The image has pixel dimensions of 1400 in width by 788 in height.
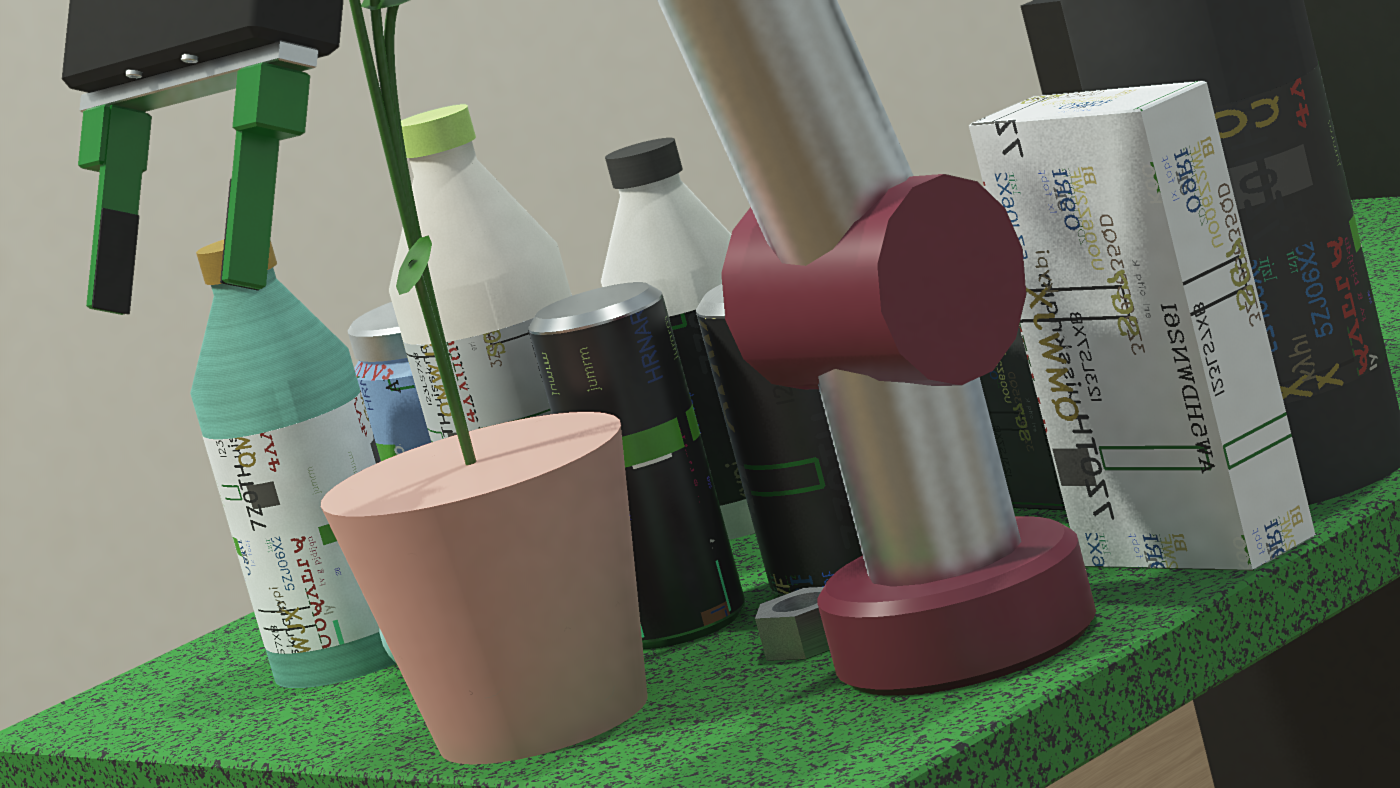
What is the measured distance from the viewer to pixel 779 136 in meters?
1.485

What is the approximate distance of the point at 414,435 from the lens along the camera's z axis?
5.911 feet

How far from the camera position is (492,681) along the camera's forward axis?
156.5 cm

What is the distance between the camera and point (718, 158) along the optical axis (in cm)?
495.9

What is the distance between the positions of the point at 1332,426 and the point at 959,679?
0.666 ft

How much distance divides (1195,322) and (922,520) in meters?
0.122

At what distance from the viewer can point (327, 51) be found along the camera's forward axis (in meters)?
1.307

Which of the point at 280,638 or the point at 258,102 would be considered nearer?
the point at 258,102

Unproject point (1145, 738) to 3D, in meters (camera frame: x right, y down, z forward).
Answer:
(0.427, 0.330, 4.179)

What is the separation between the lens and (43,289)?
14.900 feet

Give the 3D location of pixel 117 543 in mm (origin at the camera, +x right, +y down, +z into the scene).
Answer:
(-614, 158, 4598)

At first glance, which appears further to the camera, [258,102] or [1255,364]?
[1255,364]

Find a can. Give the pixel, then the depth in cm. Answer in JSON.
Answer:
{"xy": [661, 451], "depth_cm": 165.5}

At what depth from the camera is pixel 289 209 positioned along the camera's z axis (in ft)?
15.366

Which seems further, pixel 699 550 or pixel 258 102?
pixel 699 550

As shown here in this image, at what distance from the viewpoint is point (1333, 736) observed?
2276 mm

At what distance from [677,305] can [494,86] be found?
3040 mm

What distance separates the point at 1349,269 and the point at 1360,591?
0.123m

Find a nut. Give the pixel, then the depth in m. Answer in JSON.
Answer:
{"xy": [792, 626], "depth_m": 1.604}
